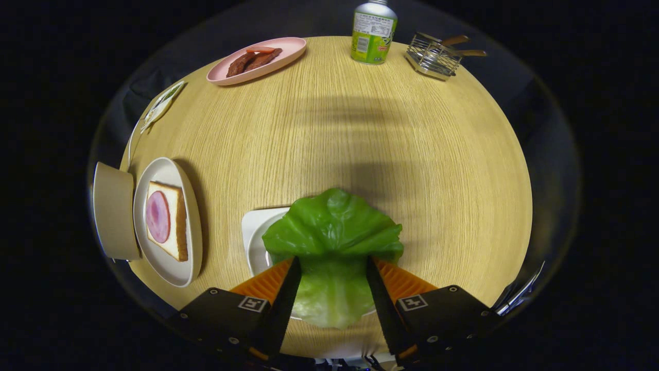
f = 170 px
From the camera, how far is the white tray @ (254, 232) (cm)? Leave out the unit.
14.5

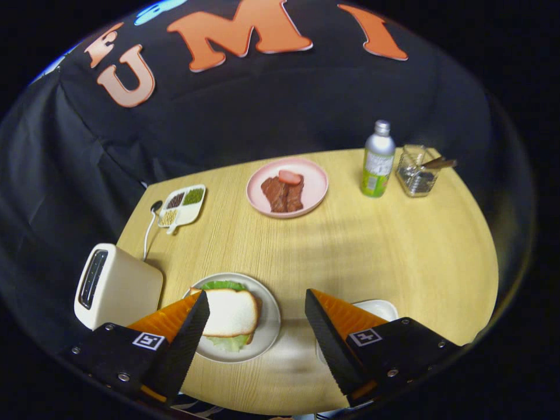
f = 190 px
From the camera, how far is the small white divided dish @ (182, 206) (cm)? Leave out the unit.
51.1

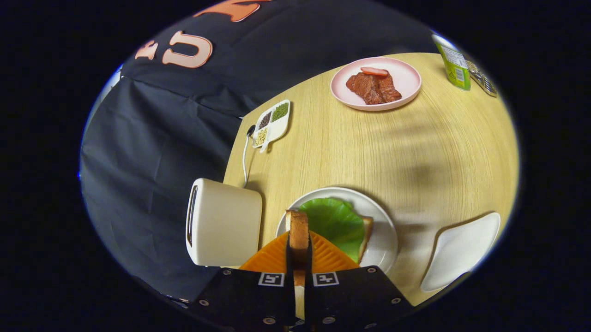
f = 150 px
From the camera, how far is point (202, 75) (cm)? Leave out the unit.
49.6

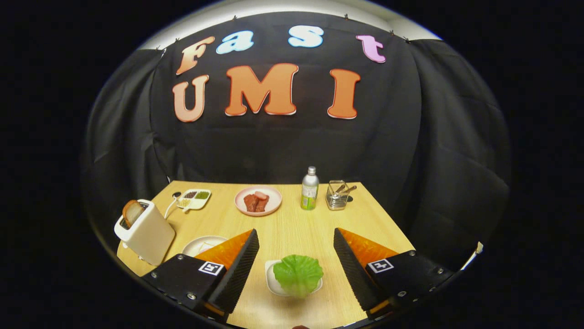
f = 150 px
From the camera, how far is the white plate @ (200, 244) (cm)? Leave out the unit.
33.7

